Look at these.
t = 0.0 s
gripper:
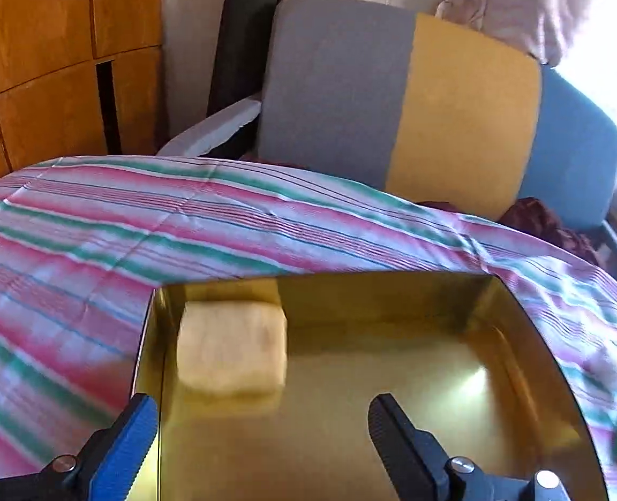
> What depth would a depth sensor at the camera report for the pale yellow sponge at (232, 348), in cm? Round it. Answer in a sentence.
The depth of the pale yellow sponge at (232, 348) is 18 cm.
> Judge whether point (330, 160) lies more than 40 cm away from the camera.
Yep
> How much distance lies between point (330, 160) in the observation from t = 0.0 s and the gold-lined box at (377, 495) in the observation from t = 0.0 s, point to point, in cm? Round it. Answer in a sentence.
In the real scene, point (330, 160) in the observation from t = 0.0 s and the gold-lined box at (377, 495) in the observation from t = 0.0 s are separated by 83 cm, point to point.
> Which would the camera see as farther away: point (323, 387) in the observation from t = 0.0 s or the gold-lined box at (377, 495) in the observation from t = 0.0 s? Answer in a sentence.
For point (323, 387) in the observation from t = 0.0 s versus the gold-lined box at (377, 495) in the observation from t = 0.0 s, the deeper object is point (323, 387) in the observation from t = 0.0 s.
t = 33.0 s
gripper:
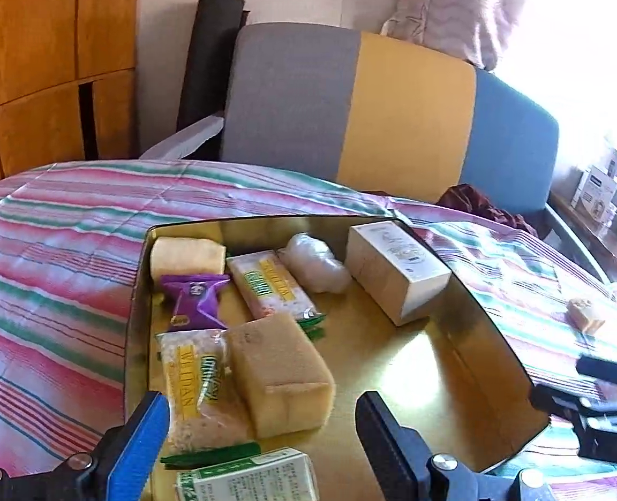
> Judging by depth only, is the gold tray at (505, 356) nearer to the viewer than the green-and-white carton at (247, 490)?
Nope
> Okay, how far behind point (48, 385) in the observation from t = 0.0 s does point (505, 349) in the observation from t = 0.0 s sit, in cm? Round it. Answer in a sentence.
With point (48, 385) in the observation from t = 0.0 s set to zero depth, point (505, 349) in the observation from t = 0.0 s sits at 7 cm.
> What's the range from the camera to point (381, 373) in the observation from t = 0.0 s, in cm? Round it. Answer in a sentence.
The distance from the camera to point (381, 373) in the observation from t = 0.0 s is 22 cm.
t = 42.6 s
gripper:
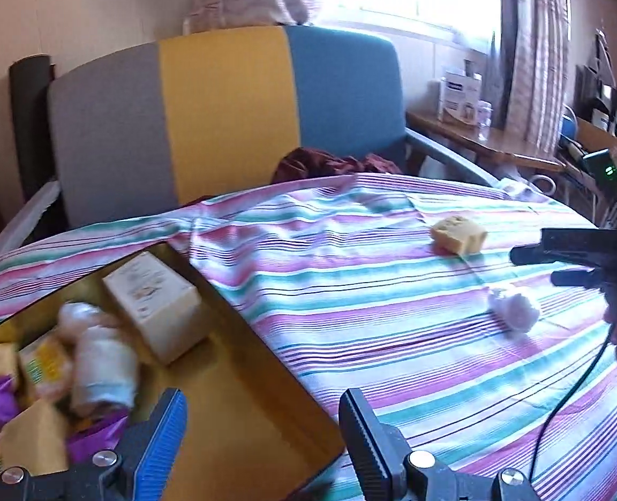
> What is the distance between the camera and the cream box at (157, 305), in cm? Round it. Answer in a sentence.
In camera coordinates, the cream box at (157, 305) has a depth of 22 cm.
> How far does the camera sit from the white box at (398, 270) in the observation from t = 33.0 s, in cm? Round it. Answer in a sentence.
The scene depth at the white box at (398, 270) in the observation from t = 33.0 s is 27 cm.
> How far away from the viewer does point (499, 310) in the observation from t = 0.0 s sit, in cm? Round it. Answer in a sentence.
The distance from the camera to point (499, 310) in the observation from t = 0.0 s is 25 cm.
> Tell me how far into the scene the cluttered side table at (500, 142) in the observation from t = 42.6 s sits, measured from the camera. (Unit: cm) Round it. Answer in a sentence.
Seen from the camera, the cluttered side table at (500, 142) in the observation from t = 42.6 s lies at a depth of 106 cm.
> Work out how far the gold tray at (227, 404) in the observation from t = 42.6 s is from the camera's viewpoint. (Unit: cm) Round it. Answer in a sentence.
In camera coordinates, the gold tray at (227, 404) in the observation from t = 42.6 s has a depth of 22 cm.
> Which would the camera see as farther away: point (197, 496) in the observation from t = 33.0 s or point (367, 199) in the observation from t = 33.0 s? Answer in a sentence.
Depth comparison of point (197, 496) in the observation from t = 33.0 s and point (367, 199) in the observation from t = 33.0 s: the farther is point (367, 199) in the observation from t = 33.0 s.
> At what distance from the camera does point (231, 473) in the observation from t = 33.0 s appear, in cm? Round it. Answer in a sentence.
The distance from the camera to point (231, 473) in the observation from t = 33.0 s is 13 cm.
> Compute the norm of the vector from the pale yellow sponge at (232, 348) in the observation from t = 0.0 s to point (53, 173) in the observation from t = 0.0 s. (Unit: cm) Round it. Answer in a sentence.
Going straight from the pale yellow sponge at (232, 348) in the observation from t = 0.0 s to point (53, 173) in the observation from t = 0.0 s covers 49 cm.
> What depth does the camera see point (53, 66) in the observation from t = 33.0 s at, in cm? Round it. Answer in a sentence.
The depth of point (53, 66) in the observation from t = 33.0 s is 66 cm.
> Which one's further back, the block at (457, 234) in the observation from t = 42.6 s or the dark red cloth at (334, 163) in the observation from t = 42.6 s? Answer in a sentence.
As for the block at (457, 234) in the observation from t = 42.6 s and the dark red cloth at (334, 163) in the observation from t = 42.6 s, the farther away is the dark red cloth.
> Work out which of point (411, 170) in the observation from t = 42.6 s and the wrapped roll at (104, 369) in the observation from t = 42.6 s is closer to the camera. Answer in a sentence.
Between point (411, 170) in the observation from t = 42.6 s and the wrapped roll at (104, 369) in the observation from t = 42.6 s, the one closer to the camera is the wrapped roll at (104, 369) in the observation from t = 42.6 s.
